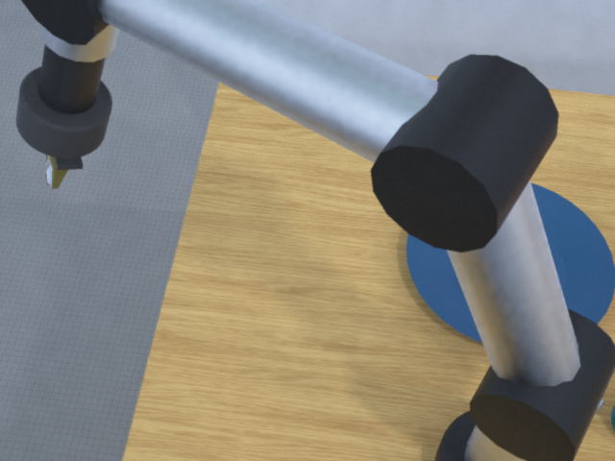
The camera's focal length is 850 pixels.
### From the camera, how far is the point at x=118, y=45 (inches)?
Maybe 85.5 inches.

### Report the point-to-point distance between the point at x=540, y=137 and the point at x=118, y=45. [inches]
Straight line: 72.3 inches.

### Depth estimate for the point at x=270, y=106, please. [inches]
Around 22.2 inches.

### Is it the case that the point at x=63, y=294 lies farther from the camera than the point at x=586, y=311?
Yes

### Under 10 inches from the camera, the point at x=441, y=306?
No

